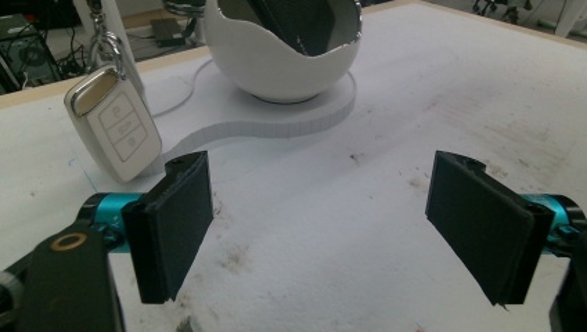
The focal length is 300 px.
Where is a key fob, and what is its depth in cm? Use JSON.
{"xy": [107, 108], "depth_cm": 17.8}
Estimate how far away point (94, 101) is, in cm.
17.1
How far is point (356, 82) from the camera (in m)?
0.349
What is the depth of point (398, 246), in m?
0.188
